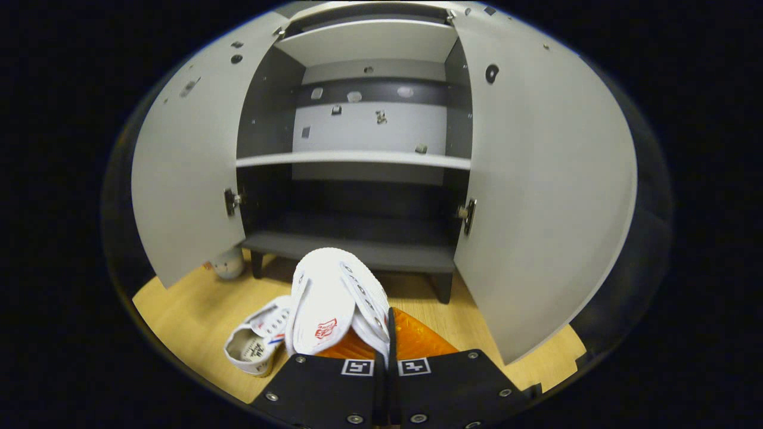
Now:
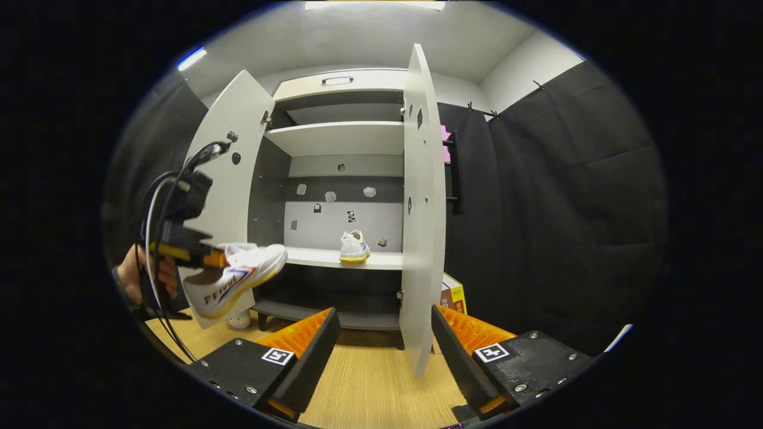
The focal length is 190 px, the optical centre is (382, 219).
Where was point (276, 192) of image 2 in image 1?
[285, 100]
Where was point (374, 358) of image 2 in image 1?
[412, 314]
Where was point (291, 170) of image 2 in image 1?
[304, 78]
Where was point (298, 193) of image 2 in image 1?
[312, 98]
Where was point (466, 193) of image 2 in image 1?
hidden
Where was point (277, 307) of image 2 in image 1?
[276, 240]
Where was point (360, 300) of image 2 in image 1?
[394, 227]
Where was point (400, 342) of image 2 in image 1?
[448, 289]
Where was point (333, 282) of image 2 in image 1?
[355, 205]
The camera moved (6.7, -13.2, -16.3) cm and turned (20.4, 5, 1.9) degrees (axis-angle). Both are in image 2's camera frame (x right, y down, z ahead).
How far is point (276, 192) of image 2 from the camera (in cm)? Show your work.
Same point in image 1: (285, 100)
Lens distortion: too large to triangulate
Depth ~ 67.5 cm
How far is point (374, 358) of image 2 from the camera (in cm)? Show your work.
Same point in image 1: (412, 314)
Lens distortion: too large to triangulate
Depth ~ 40.8 cm
